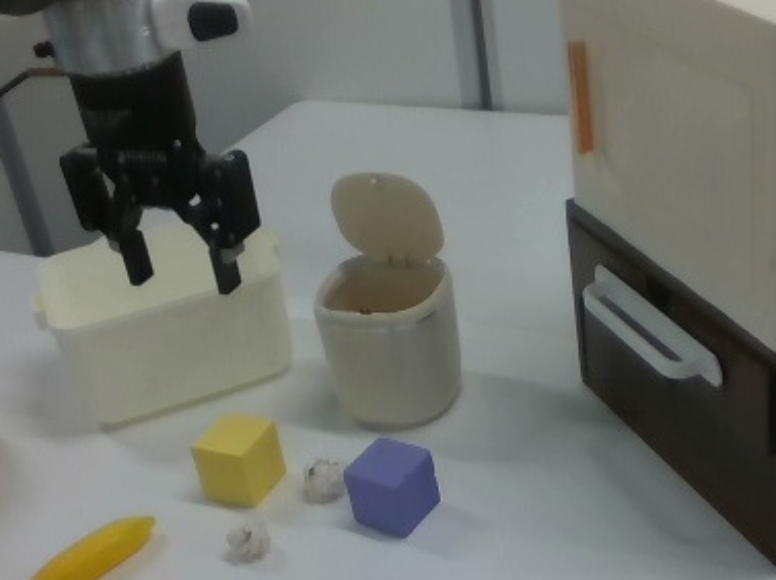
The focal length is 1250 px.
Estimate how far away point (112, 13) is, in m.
0.777
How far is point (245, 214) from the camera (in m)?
0.875
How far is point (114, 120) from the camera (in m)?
0.819
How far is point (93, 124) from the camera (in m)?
0.828
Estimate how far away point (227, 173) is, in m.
0.838
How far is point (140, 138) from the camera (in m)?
0.825
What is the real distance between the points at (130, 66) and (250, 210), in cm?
12.5
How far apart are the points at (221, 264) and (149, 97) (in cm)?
12.9
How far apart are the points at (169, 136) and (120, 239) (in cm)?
11.0
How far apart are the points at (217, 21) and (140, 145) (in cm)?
9.5
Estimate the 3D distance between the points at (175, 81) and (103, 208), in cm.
14.2
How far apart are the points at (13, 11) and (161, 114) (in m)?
0.133
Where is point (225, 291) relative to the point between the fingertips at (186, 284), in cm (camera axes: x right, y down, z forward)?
3.4, 0.7, -2.7
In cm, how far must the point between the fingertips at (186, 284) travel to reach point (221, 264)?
5.0
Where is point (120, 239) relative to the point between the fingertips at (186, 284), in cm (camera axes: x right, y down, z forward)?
-4.5, -3.2, -1.4
